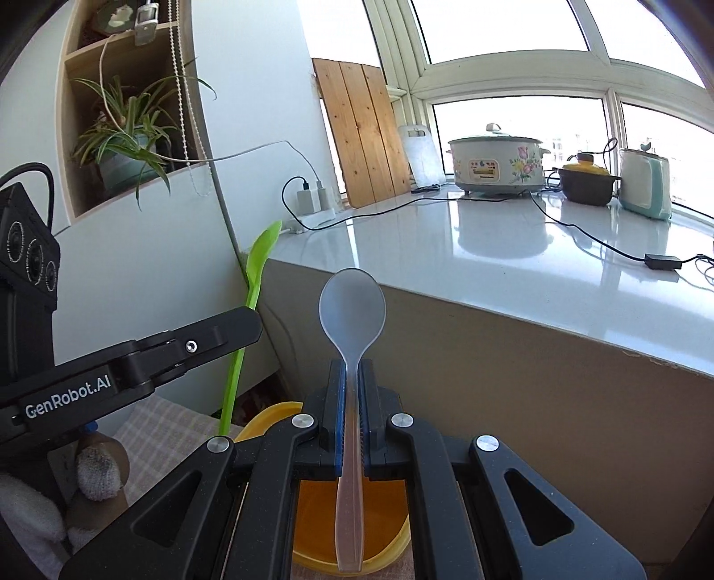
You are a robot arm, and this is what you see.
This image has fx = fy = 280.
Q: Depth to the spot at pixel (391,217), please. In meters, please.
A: Roughly 0.515 m from the viewpoint.
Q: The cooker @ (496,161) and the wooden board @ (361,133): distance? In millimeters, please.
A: Roughly 355 mm.
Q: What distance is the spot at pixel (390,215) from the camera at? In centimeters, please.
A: About 54.4 cm.
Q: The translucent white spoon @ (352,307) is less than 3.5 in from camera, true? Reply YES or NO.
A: NO
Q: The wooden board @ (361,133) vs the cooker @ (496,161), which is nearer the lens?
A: The cooker is closer to the camera.
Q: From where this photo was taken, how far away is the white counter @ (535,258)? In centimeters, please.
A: Close to 24.9 cm.
